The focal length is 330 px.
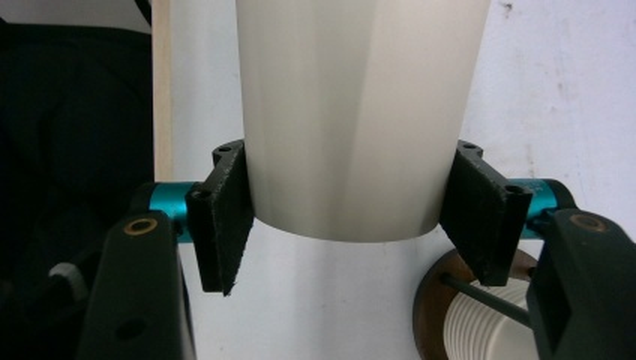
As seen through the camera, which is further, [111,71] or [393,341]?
[111,71]

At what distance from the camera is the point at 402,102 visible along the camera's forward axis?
0.072 m

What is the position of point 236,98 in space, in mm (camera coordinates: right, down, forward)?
(-57, -57, 227)

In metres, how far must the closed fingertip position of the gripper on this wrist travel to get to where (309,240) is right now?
0.116

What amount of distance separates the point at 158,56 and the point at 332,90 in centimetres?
20.2

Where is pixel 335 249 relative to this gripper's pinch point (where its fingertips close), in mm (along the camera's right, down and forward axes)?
(3, 41, 110)

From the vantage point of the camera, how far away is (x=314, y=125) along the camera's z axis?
74mm

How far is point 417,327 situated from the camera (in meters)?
0.214

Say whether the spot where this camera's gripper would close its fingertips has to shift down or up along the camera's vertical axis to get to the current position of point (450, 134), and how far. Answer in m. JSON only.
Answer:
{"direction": "up", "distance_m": 0.018}

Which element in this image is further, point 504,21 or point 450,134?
point 504,21

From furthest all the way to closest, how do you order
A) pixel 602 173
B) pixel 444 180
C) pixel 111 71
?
pixel 111 71, pixel 602 173, pixel 444 180

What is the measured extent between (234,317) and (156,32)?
0.202 metres

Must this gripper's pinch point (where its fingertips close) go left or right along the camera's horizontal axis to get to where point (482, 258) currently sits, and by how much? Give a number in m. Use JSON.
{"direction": "right", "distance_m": 0.033}

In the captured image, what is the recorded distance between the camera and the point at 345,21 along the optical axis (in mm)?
66

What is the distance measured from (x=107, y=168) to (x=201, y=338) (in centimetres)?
21.3

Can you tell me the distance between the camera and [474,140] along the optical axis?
0.240 m

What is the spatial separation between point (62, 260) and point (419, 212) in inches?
13.59

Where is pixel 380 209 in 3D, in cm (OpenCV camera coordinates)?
(1.5, 0.7, 8.0)

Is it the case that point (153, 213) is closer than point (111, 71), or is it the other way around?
point (153, 213)

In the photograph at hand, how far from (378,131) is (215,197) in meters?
0.040

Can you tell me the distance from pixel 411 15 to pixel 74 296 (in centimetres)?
8.7

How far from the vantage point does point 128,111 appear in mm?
325

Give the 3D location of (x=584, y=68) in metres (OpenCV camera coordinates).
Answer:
(0.211, -0.088, 0.256)

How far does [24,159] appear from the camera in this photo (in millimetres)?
313

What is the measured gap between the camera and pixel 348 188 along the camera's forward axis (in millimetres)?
77

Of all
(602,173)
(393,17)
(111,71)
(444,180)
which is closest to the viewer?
(393,17)

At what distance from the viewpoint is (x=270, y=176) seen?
0.084m
